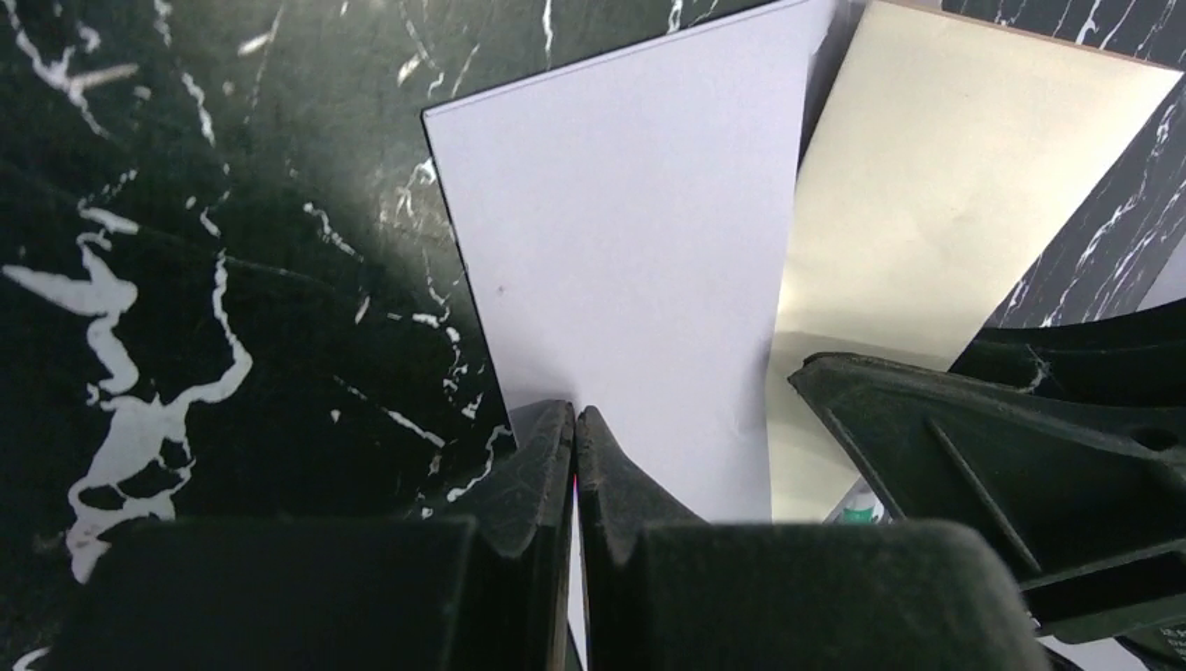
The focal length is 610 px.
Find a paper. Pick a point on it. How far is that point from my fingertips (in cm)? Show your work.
Where the fingertips would meet: at (572, 413), depth ≈ 14.9 cm
Paper: at (982, 119), depth ≈ 13.7 cm
Ahead = object depth - fingertip depth = 13.7 - 14.9 = -1.2 cm
Right of the fingertips ≈ 9.4 cm
Down from the fingertips ≈ -6.8 cm
Straight-line distance = √(ahead² + right² + down²) = √((-1.2)² + 9.4² + (-6.8)²) = 11.7 cm
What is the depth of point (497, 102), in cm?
10.4
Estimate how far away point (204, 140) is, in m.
0.08
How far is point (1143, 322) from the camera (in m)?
0.18
